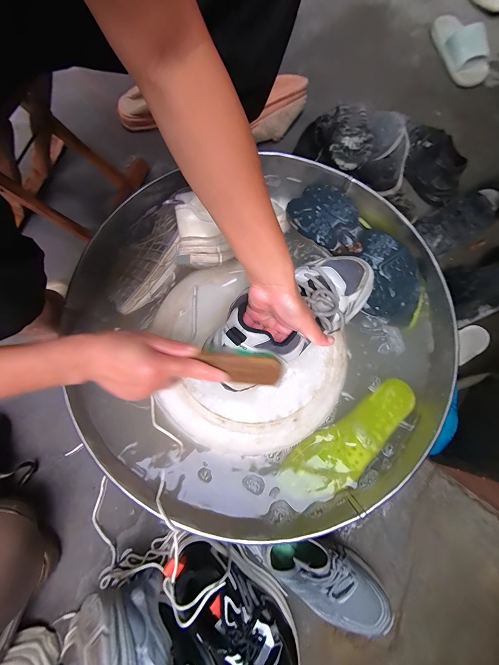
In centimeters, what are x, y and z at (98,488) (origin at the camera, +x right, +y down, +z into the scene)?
(-29.3, 30.3, 54.4)

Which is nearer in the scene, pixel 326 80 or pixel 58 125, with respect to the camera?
pixel 58 125

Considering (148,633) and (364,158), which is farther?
(364,158)

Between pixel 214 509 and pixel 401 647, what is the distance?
434 millimetres

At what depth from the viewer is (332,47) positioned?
0.853 meters

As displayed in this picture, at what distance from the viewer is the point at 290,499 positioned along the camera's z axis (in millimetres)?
400

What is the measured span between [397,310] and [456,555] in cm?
47.0

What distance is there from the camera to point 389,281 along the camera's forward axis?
464 mm

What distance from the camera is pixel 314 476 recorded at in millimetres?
408

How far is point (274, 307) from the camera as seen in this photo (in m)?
0.347

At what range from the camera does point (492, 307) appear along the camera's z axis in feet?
1.720

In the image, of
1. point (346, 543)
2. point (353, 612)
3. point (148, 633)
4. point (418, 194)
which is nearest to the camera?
point (148, 633)

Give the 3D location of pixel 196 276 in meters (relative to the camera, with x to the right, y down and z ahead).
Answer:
(-0.086, -0.092, 0.457)

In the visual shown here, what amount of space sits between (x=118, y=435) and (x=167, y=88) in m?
0.419

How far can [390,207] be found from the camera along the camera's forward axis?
18.92 inches

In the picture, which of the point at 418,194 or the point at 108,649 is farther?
the point at 418,194

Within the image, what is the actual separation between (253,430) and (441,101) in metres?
0.995

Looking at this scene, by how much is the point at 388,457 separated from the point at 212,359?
0.299m

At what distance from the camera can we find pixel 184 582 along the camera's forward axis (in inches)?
16.29

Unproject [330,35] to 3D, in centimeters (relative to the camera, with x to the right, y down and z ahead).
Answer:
(24.7, -91.0, 85.9)

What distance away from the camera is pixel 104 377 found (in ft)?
1.026

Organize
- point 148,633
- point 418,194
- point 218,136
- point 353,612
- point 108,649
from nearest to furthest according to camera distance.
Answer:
point 218,136 < point 108,649 < point 148,633 < point 353,612 < point 418,194

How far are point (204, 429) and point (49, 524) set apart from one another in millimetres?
400
